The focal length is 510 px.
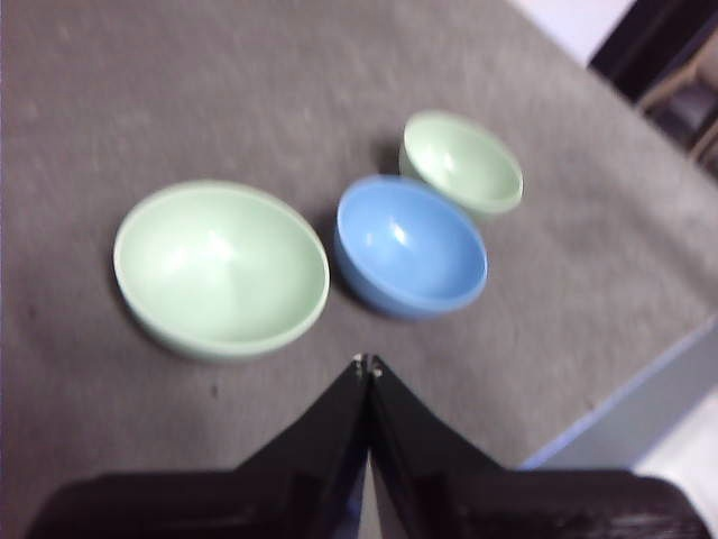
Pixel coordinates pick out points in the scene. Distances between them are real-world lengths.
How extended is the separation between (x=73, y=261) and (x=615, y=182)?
2.254 ft

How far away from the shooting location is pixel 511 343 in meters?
0.467

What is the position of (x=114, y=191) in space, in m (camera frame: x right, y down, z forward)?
(-0.198, -0.062, 0.402)

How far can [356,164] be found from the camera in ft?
1.764

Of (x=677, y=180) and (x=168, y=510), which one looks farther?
(x=677, y=180)

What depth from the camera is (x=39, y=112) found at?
419 millimetres

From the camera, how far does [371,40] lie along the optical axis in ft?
2.334

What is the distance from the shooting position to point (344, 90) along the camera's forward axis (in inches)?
24.05

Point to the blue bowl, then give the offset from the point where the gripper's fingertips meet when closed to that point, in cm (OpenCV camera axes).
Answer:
(411, 244), offset (4.1, -5.1, 34.4)

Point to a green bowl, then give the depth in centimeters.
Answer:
[221, 266], 38.5 centimeters

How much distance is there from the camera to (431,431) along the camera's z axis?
0.091m

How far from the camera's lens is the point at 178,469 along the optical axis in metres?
0.301

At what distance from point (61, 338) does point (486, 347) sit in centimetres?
32.6

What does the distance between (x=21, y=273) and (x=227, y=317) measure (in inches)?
5.25

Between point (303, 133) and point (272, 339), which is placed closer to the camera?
point (272, 339)

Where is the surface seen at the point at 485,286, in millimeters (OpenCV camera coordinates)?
(116, 16, 501)

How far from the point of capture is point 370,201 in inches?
17.71

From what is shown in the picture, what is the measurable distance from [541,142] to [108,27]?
0.552m

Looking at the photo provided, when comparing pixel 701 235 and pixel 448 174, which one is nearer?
pixel 448 174
